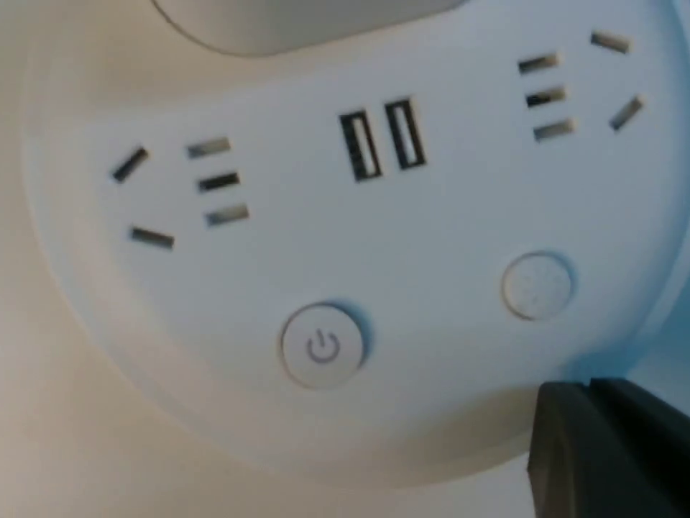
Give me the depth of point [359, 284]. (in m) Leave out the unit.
0.126

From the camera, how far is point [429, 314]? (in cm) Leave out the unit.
12.8

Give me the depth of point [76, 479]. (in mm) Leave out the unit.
157

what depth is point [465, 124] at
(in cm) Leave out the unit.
12.5

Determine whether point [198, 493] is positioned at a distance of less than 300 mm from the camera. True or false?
True.

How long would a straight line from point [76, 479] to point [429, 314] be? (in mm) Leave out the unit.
97

